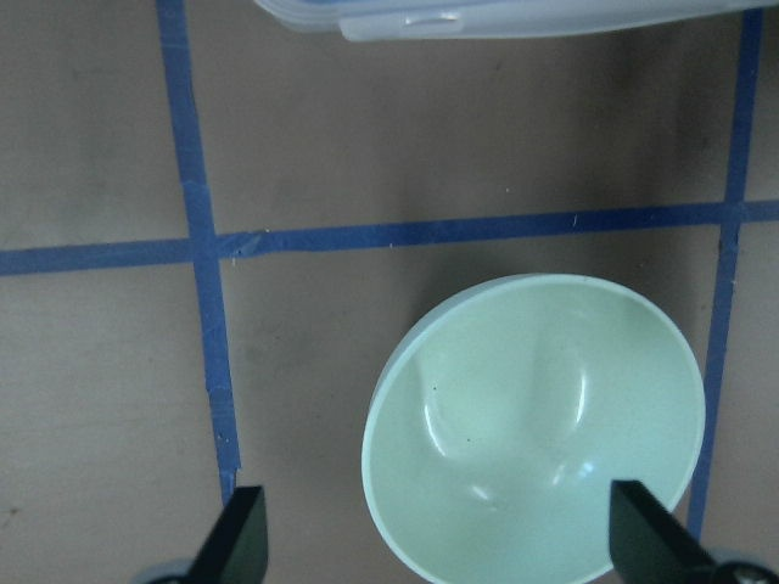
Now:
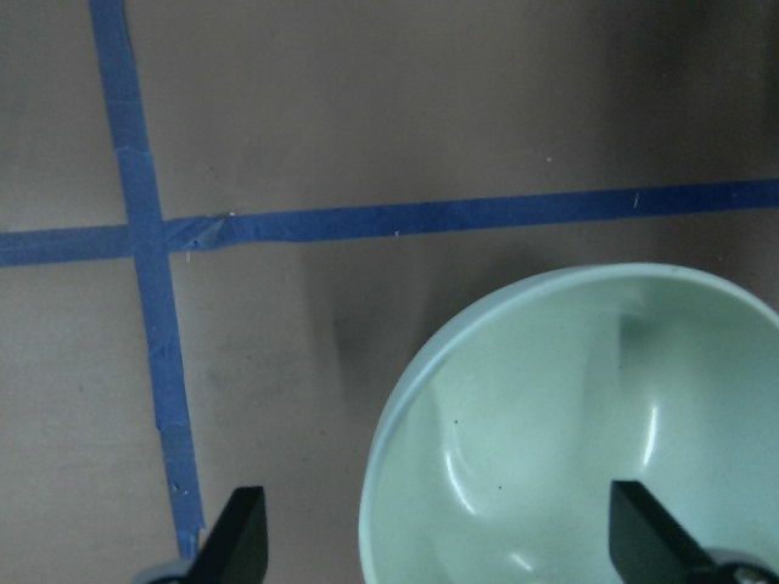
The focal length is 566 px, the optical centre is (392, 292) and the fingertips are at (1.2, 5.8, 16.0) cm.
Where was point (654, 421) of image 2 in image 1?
[586, 390]
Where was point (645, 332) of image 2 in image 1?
[579, 324]
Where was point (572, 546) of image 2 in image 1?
[523, 486]
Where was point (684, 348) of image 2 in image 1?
[608, 336]
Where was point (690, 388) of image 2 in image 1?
[613, 365]
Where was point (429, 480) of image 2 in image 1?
[414, 433]
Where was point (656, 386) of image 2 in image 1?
[588, 363]
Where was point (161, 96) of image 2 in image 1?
[216, 144]
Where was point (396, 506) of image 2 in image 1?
[388, 450]
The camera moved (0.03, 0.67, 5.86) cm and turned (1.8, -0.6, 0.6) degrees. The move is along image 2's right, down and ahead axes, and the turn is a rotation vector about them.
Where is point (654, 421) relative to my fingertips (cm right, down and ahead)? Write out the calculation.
Same point in image 1: (586, 390)
Lens distortion: small
Without the rotation = (586, 390) rotated by (-1.8, 0.6, -0.6) degrees = (595, 407)
Disparity in x = 595 - 654 = -59 px
Pixels from centre = 595 - 392 = 203 px
Depth = (focal length * move right - pixels from centre * move ahead) / disparity = (566 * 0.03 - 203 * 5.86) / (-59) = (16.98 - 1189.58) / (-59) = -1172.6 / (-59) = 19.9 cm
Right of the camera = (x - centre x) * depth / focal length = (654 - 392) * 19.9 / 566 = 9.2 cm
Down from the camera = (y - centre y) * depth / focal length = (421 - 292) * 19.9 / 566 = 4.5 cm
Offset = (right, down, depth) - fingertips = (9.2, 4.5, 19.9) - (1.2, 5.8, 16.0) = (8.0, -1.3, 3.9) cm
Would closing now pinch that exact spot? no
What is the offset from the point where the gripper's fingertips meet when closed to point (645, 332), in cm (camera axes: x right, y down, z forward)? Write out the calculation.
Same point in image 1: (579, 324)
Lens distortion: small
Without the rotation = (579, 324) rotated by (-1.8, 0.6, -0.6) degrees = (586, 340)
Disparity in x = 586 - 645 = -59 px
Pixels from centre = 586 - 392 = 194 px
Depth = (focal length * move right - pixels from centre * move ahead) / disparity = (566 * 0.03 - 194 * 5.86) / (-59) = (16.98 - 1136.84) / (-59) = -1119.86 / (-59) = 19.0 cm
Right of the camera = (x - centre x) * depth / focal length = (645 - 392) * 19.0 / 566 = 8.5 cm
Down from the camera = (y - centre y) * depth / focal length = (332 - 292) * 19.0 / 566 = 1.3 cm
Offset = (right, down, depth) - fingertips = (8.5, 1.3, 19.0) - (1.2, 5.8, 16.0) = (7.3, -4.5, 3.0) cm
Would closing now pinch that exact spot? no
